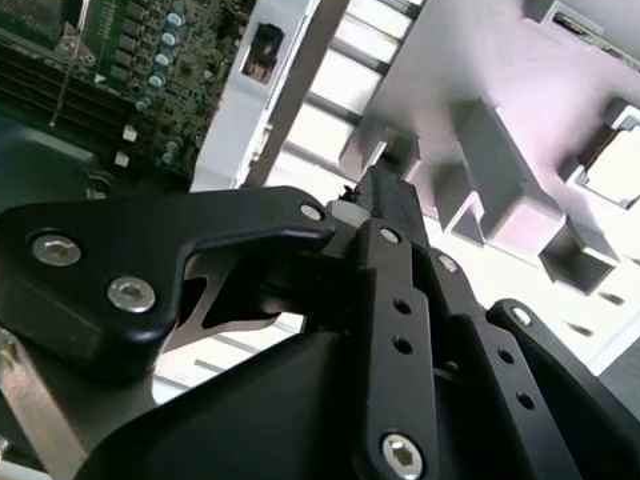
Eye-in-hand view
viewer distance to the cpu at (626, 166): 34.6 cm.
the surface at (55, 336) camera distance: 7.1 cm.
farther one between the surface at (360, 454) and the surface at (623, 246): The surface at (623, 246).
distance between the cpu at (626, 166) and the surface at (55, 336): 37.1 cm.
